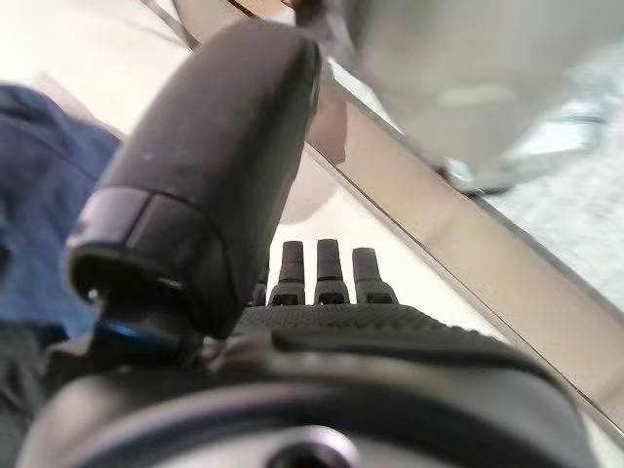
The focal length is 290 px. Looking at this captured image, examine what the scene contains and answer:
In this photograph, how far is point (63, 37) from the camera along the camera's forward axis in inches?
15.50

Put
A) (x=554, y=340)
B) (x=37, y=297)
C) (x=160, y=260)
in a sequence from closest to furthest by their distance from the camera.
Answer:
(x=160, y=260) → (x=37, y=297) → (x=554, y=340)

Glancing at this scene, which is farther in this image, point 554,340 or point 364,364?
point 554,340

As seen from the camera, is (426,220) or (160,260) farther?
(426,220)

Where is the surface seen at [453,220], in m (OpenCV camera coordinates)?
(0.193, -0.013, 0.344)

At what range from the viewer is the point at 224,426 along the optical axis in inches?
1.79

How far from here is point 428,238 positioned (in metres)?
0.34

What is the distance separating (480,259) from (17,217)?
0.43m

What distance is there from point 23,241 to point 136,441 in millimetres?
250

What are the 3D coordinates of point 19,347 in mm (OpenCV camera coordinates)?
(-214, 92, 233)

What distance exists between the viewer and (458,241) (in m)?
0.34

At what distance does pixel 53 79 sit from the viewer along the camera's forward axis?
1.174 ft

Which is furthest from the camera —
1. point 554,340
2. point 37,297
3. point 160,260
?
point 554,340

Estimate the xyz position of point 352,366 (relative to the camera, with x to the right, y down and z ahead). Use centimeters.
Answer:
(1.2, 2.4, 5.3)

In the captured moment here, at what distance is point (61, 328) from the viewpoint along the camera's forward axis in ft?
0.78

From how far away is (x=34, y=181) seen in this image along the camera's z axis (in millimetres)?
238

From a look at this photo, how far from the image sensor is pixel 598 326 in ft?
0.97

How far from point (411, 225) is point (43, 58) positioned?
1.659 feet

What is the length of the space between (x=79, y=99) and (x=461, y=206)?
1.527 feet

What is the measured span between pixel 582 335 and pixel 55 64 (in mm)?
683

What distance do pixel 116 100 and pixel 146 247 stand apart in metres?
0.39

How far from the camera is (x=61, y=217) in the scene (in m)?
0.23
